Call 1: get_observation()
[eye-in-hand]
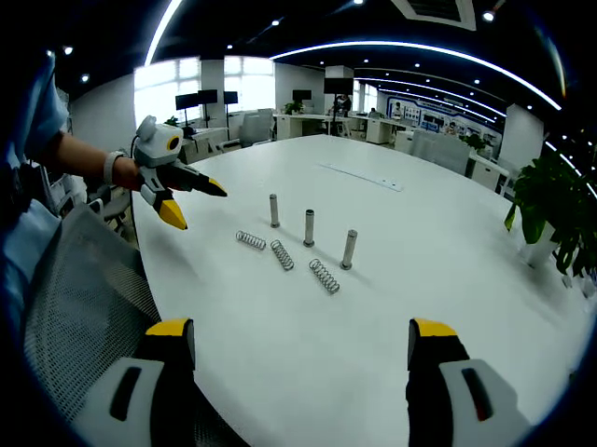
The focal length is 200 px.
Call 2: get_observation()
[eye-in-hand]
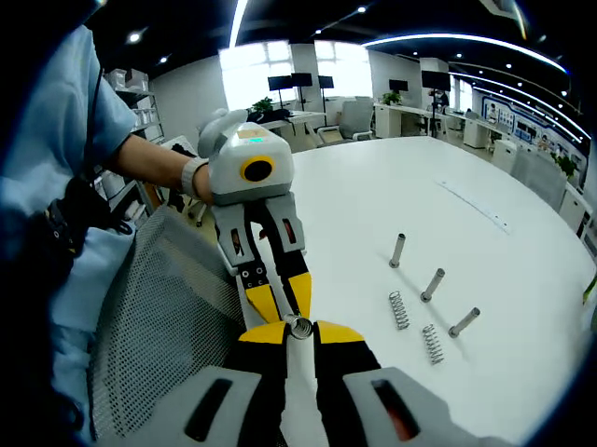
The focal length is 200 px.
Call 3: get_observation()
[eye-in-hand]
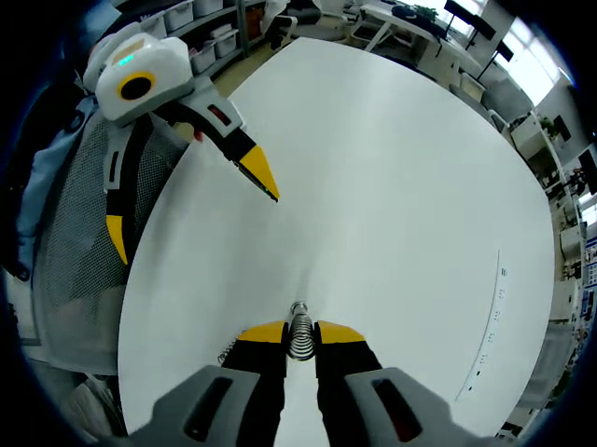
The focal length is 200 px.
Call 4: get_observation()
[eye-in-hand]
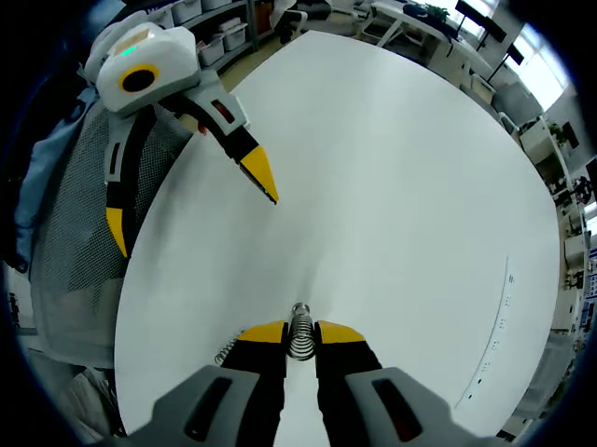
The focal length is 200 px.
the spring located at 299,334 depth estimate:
99 mm
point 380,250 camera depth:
208 mm
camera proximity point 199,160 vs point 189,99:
Point 189,99
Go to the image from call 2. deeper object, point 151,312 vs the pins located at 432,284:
The pins located at 432,284
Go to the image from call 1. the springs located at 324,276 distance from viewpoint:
245 mm
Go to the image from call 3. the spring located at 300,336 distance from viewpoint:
97 mm
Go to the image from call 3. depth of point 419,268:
219 mm
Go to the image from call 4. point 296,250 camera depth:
206 mm
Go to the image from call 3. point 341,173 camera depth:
245 mm
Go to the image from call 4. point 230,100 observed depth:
125 mm
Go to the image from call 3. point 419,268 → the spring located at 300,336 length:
195 mm
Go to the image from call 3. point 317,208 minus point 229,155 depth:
89 mm
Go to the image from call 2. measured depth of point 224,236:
166 mm
